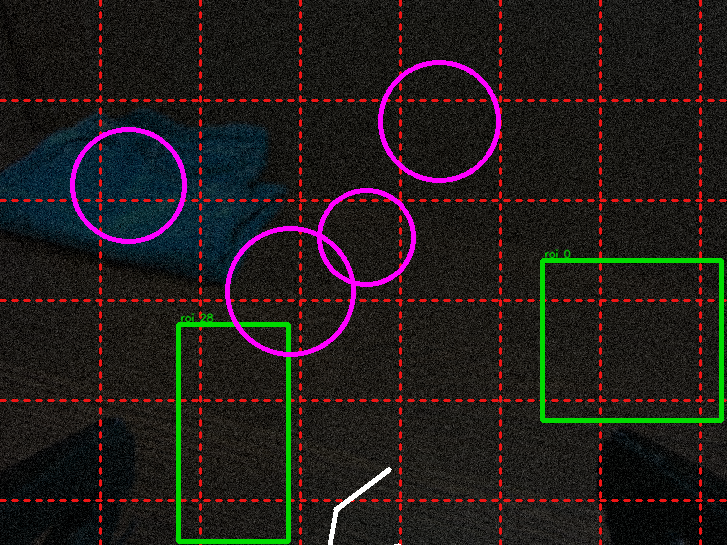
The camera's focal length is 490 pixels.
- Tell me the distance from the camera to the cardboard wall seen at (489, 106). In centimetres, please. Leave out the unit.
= 53.9
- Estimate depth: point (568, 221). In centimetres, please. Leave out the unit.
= 58.8
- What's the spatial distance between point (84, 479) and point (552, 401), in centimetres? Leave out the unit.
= 35.1
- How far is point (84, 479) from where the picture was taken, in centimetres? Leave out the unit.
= 8.0
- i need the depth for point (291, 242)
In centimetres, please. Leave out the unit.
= 51.7
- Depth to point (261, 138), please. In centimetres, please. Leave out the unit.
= 56.7
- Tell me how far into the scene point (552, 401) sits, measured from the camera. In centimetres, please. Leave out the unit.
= 36.9
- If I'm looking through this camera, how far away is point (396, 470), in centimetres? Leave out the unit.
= 29.4
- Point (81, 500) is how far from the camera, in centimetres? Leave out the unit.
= 8.0
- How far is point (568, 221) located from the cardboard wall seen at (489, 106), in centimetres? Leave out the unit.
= 17.0
